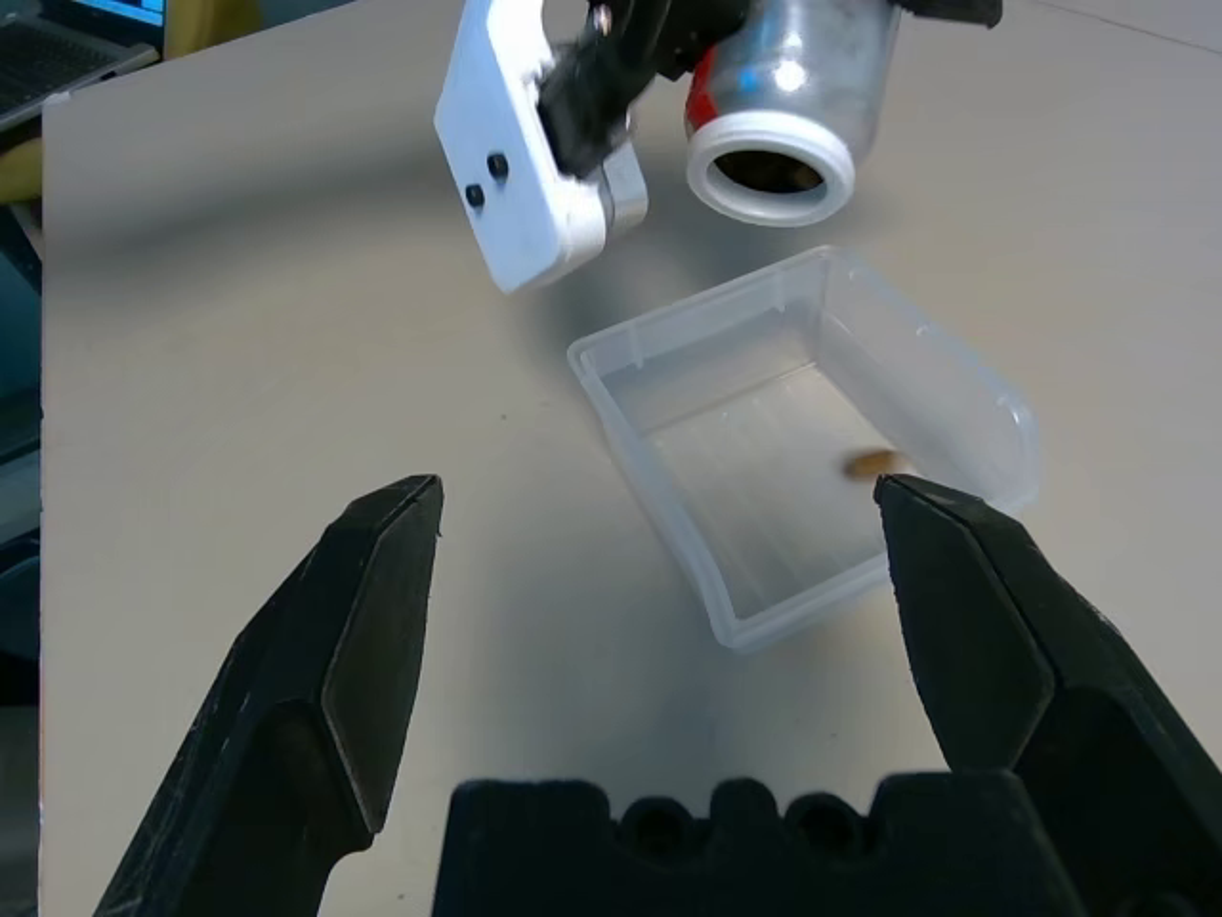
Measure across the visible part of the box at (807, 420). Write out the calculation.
Real span: about 12.4 cm
Edge pixels: (644, 508), (955, 341)
Span in pixels = sqrt((955 - 644)^2 + (508 - 341)^2) = 353 px
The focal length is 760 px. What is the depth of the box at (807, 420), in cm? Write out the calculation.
Depth = focal length * real span / span in pixels = 760 * 12.4 / 353 = 26.7 cm
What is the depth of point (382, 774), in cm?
9.0
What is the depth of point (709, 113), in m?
0.212
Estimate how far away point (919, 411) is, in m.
0.264
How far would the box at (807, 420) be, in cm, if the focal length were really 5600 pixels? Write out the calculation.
Depth = focal length * real span / span in pixels = 5600 * 12.4 / 353 = 196.7 cm
